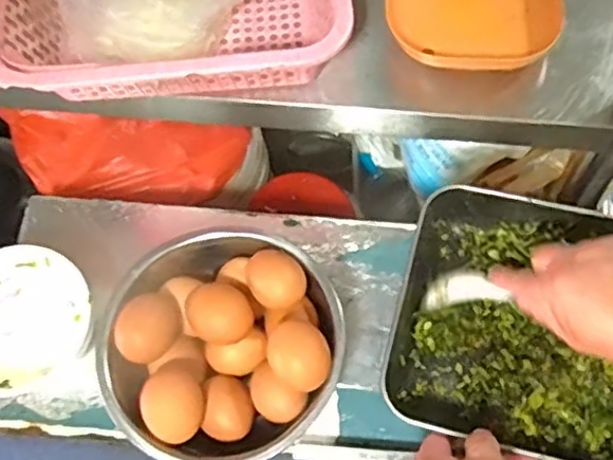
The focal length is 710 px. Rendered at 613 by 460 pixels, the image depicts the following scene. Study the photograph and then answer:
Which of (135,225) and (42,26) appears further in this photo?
(135,225)

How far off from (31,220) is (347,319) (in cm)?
29.4

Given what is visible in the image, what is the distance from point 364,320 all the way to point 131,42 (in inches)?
10.71

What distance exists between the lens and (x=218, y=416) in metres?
0.544

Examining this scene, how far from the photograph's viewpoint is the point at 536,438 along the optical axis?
0.522 m

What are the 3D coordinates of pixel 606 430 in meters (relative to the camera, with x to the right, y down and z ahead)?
(0.232, 0.156, 0.526)

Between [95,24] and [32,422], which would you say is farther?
[32,422]

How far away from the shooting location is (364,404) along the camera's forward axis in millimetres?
578

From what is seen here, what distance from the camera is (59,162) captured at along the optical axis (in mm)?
714

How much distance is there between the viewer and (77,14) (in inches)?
20.49

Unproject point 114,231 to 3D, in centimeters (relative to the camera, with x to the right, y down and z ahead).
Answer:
(-16.6, 0.1, 64.5)

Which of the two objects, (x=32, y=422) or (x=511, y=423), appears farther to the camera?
(x=32, y=422)

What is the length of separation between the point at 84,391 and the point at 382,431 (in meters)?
0.244

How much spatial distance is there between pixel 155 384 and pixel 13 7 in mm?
290

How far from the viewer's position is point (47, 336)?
61.7 centimetres

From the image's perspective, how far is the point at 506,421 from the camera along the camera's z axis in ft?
1.731

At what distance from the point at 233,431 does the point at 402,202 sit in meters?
0.232

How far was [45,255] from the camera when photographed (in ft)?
1.954

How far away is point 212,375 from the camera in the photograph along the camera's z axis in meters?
0.564

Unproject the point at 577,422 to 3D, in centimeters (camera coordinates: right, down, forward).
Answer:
(21.0, 15.0, 53.0)
